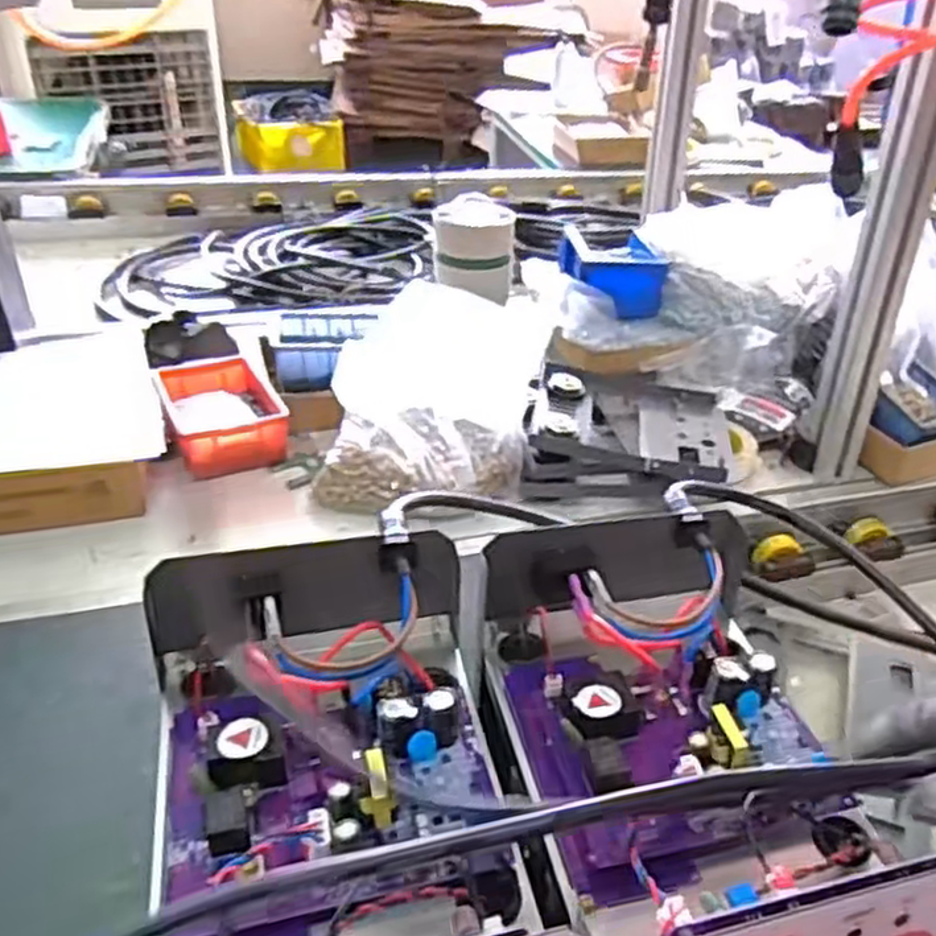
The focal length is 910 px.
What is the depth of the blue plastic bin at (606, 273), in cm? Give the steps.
Edges: (566, 226), (661, 308)
True size ≈ 14.9 cm
Apparent size = √((661 - 566)² + (308 - 226)²) = 125 px
Depth = focal length · true size / apparent size = 910 · 14.9 / 125 = 108.5 cm
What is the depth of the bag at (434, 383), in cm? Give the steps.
Edges: (316, 503), (554, 306)
True size ≈ 27.2 cm
Apparent size = √((554 - 316)² + (503 - 306)²) = 309 px
Depth = focal length · true size / apparent size = 910 · 27.2 / 309 = 80.1 cm
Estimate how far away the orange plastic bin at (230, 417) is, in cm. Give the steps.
Edges: (169, 431), (288, 408)
True size ≈ 11.9 cm
Apparent size = √((288 - 169)² + (431 - 408)²) = 121 px
Depth = focal length · true size / apparent size = 910 · 11.9 / 121 = 89.5 cm
